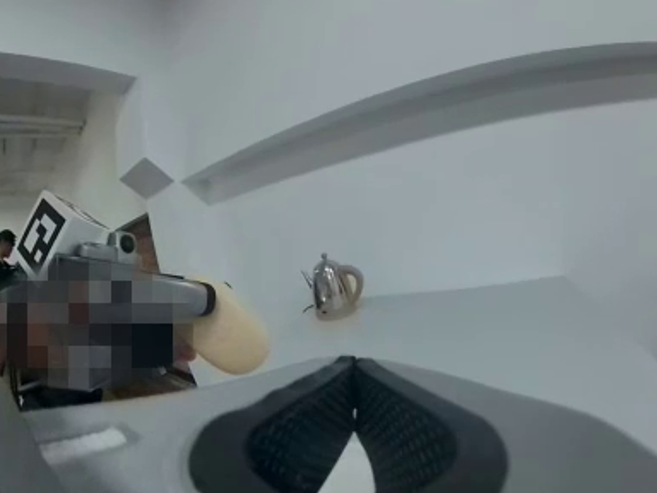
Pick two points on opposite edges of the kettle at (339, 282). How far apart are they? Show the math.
Real span ≈ 16.9 cm
Endpoints: (313, 291), (361, 276)
Span in pixels = √((361 − 313)² + (291 − 276)²) = 50 px
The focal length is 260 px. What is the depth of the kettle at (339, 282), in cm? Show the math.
Depth = focal length × real span / span in pixels = 260 × 16.9 / 50 = 87.9 cm
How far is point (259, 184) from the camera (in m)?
1.095
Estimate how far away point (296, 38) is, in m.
0.778
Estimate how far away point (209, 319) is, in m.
0.167
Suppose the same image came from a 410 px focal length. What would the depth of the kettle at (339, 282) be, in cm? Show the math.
Depth = focal length × real span / span in pixels = 410 × 16.9 / 50 = 138.6 cm
